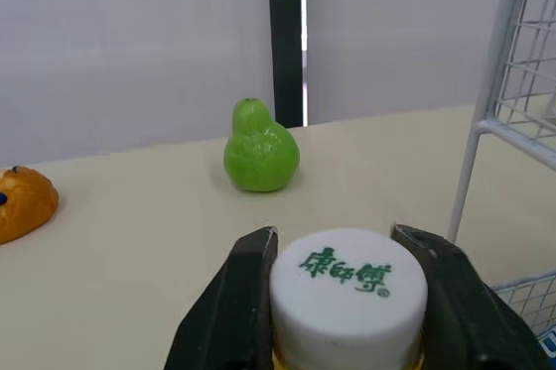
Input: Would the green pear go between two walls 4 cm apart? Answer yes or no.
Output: no
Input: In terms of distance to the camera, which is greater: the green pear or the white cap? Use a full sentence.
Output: In this photo, of the green pear and the white cap, the more distant one is the green pear.
